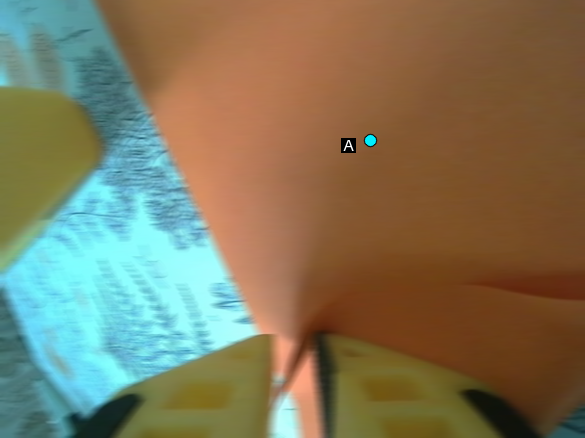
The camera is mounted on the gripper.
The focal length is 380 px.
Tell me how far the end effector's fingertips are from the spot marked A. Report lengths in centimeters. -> about 5.6 cm
